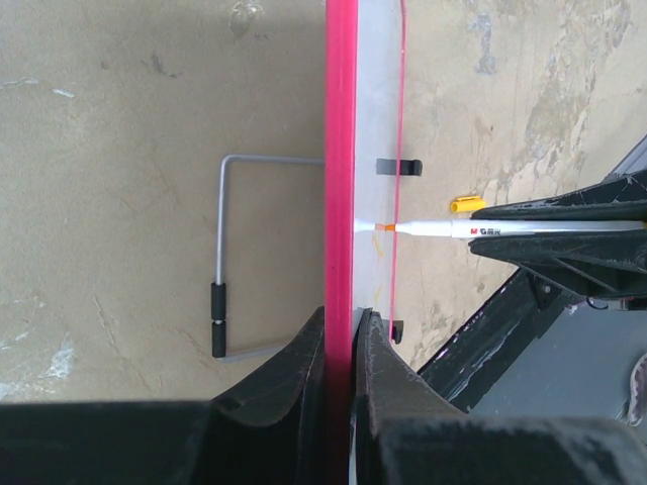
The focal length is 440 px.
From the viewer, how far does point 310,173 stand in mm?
341

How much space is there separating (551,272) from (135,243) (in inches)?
9.88

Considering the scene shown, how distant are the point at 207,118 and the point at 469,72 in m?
0.255

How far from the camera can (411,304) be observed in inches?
17.18

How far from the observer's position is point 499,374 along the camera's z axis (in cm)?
54.1

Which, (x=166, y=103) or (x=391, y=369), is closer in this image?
(x=391, y=369)

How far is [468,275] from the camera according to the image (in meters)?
0.472

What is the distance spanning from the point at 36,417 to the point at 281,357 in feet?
0.222

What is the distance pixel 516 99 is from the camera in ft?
1.465

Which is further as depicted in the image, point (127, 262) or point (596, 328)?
point (596, 328)

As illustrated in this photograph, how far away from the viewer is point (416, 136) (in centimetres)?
38.9

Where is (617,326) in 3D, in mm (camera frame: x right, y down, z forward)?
(513, 148, 702)

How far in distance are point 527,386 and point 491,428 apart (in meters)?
0.648

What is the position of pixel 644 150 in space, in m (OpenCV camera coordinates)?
(0.499, -0.144, 0.622)

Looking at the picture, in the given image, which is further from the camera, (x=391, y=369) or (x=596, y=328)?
(x=596, y=328)

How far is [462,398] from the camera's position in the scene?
508 mm

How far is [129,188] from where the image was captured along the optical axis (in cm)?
28.0
